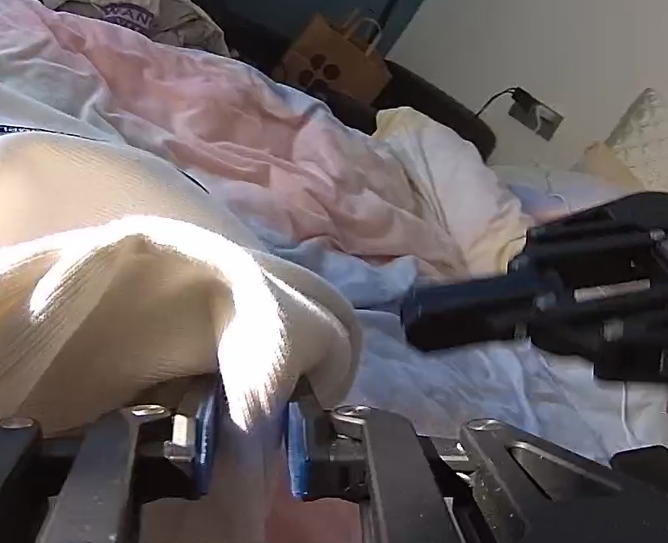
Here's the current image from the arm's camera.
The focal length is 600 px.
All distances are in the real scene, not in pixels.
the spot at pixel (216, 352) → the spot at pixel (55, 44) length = 461 mm
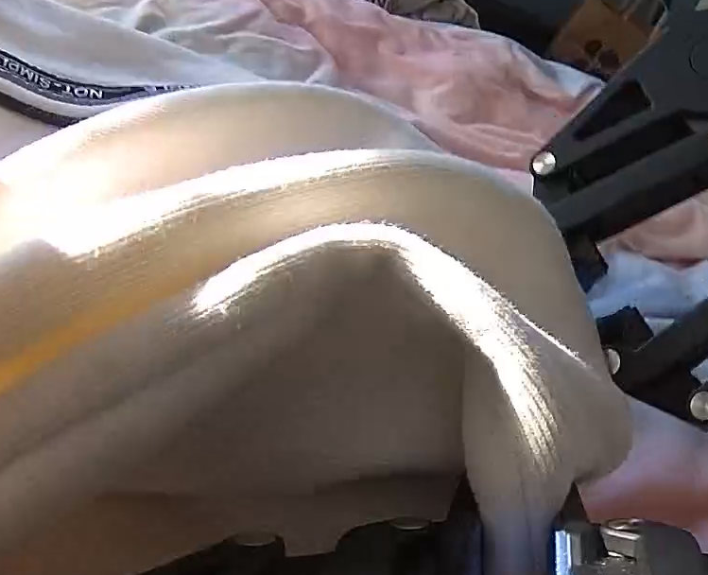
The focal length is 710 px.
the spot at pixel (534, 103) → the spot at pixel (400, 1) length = 627 mm
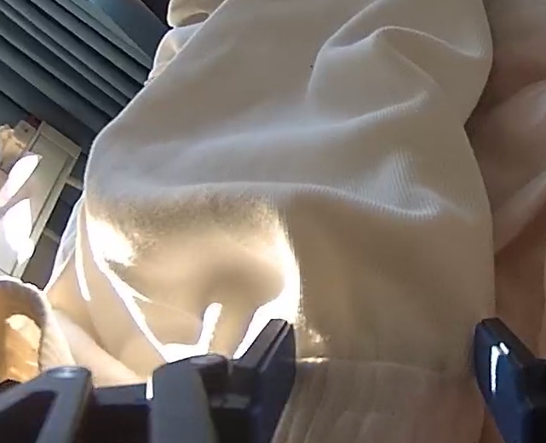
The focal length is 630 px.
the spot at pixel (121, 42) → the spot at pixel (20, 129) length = 431 mm
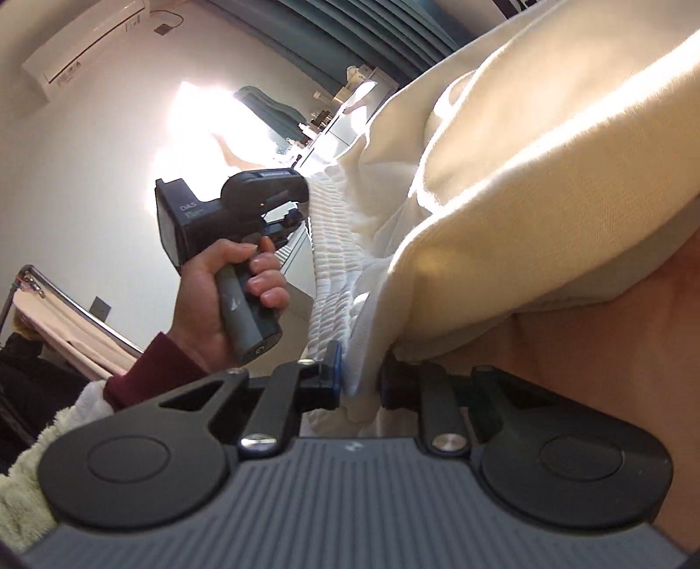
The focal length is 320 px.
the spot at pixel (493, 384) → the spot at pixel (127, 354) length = 1452 mm
